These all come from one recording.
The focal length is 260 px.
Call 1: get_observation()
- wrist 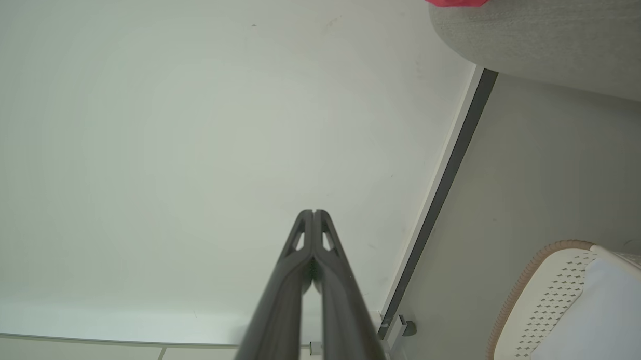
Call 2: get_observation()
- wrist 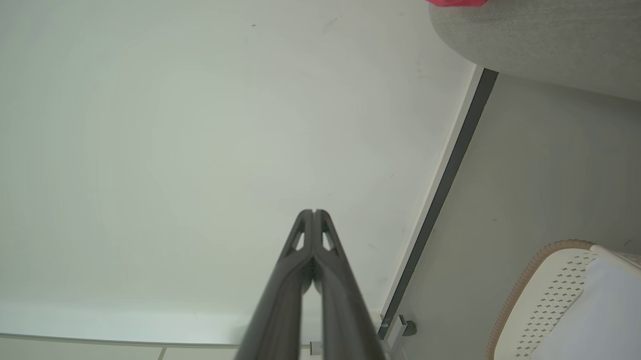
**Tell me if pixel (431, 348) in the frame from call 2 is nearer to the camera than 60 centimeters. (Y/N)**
N

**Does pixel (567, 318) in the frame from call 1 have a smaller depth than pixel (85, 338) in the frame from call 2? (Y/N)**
Y

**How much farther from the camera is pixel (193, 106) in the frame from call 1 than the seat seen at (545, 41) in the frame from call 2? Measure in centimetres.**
41.4

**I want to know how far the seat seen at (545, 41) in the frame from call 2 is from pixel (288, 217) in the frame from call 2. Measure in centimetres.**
69.6

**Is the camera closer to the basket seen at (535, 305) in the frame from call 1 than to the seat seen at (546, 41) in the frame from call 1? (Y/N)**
N

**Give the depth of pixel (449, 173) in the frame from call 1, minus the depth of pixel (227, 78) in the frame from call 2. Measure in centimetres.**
15.2

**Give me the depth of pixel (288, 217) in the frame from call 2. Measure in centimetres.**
79.9

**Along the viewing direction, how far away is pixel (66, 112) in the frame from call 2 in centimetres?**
59.9

